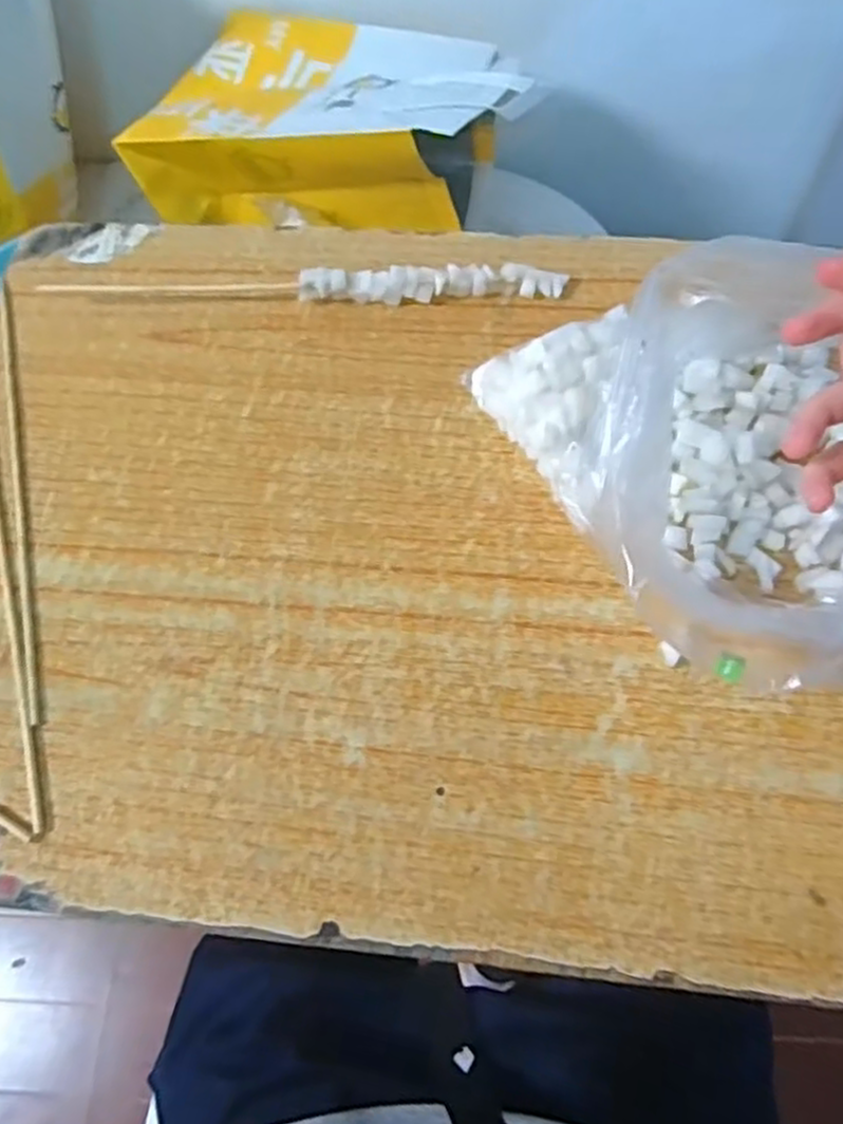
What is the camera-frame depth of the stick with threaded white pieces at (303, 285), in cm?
44.8
